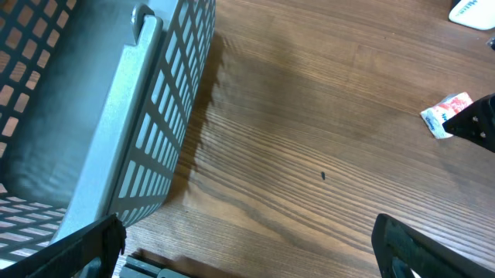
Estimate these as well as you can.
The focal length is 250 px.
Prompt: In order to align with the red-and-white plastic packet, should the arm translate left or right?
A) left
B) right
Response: B

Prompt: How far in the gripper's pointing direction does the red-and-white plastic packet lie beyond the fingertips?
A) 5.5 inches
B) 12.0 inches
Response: B

